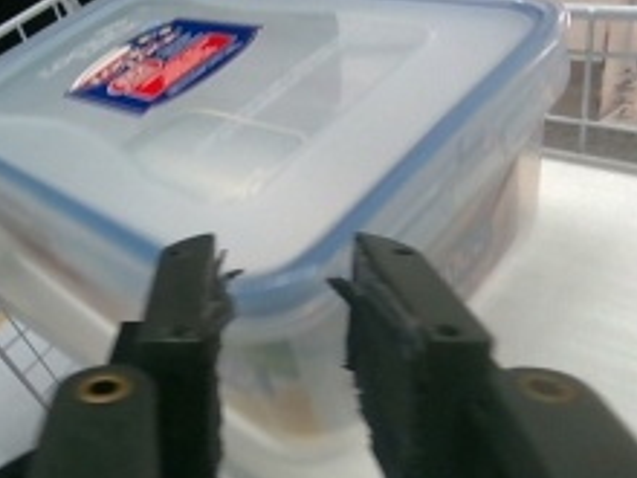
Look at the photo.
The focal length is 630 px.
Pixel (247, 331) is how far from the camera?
5.1 in
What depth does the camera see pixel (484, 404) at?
3.0 in
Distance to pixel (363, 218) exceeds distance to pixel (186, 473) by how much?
3.0 in
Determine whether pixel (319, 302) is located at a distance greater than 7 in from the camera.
no
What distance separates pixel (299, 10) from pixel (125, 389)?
8.8 in
